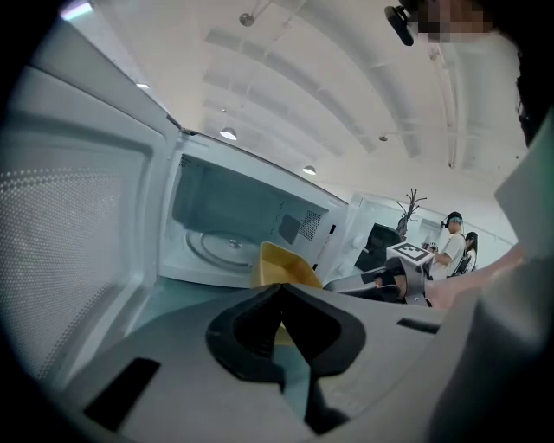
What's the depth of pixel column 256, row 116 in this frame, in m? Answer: About 3.70 m.
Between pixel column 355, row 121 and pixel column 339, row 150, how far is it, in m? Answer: About 1.57 m.
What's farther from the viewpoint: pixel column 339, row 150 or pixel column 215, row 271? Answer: Pixel column 339, row 150.
